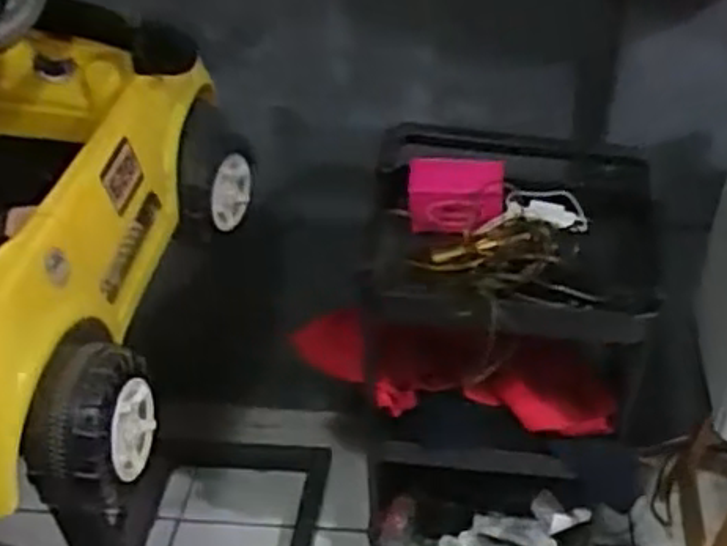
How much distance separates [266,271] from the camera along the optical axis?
5.053 feet

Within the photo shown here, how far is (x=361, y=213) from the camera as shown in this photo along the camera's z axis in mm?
1415

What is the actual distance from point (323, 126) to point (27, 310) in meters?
0.629

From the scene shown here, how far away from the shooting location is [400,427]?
126.7 centimetres

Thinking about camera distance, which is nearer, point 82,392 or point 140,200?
point 82,392

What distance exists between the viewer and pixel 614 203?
49.01 inches

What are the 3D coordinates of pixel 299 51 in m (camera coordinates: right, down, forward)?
(-0.078, -0.296, 1.273)

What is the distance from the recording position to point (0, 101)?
3.631 feet

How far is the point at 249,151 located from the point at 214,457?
704 mm

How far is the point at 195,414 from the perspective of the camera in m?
1.754

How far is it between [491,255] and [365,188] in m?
0.344

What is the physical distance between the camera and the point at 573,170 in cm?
121.9

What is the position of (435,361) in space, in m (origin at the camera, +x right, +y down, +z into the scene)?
(0.103, 0.125, 1.250)

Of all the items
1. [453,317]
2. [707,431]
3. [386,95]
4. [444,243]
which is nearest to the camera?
[453,317]

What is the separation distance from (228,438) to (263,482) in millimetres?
131

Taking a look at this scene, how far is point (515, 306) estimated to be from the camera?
1.044 m

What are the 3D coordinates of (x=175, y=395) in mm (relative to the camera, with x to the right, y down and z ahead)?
(-346, 237, 1751)

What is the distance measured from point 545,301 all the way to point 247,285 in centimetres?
65.2

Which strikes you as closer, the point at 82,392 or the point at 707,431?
the point at 82,392

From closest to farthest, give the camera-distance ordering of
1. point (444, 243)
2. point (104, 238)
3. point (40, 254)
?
point (40, 254)
point (104, 238)
point (444, 243)

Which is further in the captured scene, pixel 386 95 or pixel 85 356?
pixel 386 95

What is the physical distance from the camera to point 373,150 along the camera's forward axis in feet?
4.405

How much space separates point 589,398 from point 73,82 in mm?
734
